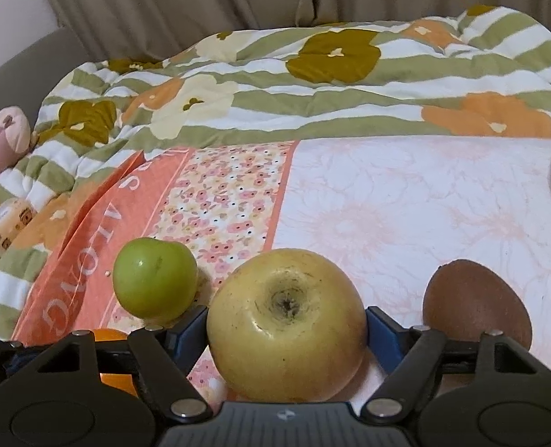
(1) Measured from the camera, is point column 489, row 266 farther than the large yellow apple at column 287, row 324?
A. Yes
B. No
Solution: A.
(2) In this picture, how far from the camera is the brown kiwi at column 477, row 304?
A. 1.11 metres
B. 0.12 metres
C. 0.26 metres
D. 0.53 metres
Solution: B.
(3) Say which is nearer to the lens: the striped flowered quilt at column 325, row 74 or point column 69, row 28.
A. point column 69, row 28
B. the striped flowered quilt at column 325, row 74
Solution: B.
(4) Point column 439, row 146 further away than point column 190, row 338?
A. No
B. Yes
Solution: B.
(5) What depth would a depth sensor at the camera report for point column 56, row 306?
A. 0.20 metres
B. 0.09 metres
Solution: A.
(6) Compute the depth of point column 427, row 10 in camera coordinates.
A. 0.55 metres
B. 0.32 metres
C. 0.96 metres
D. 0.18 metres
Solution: C.
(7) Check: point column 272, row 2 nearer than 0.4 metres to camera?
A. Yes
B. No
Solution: B.
